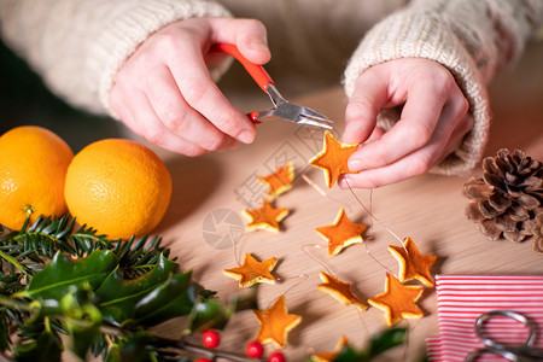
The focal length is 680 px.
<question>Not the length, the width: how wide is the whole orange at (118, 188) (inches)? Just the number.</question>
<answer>3</answer>
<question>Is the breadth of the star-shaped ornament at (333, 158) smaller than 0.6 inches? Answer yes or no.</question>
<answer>No.</answer>
